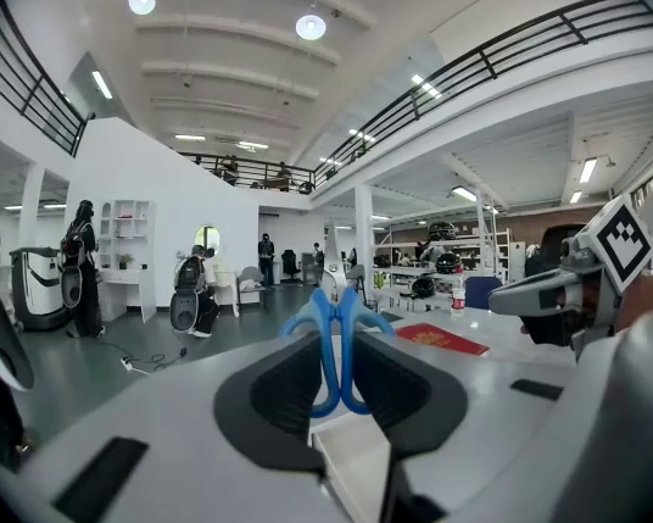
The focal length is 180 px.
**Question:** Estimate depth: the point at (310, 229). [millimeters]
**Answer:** Roughly 5706 millimeters.

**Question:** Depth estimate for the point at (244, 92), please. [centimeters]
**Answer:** Approximately 372.4 centimeters.

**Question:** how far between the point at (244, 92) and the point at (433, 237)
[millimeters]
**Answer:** About 6012 millimeters apart.

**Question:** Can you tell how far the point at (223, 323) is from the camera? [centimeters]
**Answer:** Depth: 246.8 centimeters.

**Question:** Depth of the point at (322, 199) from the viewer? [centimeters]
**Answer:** It's about 464.1 centimeters away.

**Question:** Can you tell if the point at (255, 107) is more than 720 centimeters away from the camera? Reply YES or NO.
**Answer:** NO

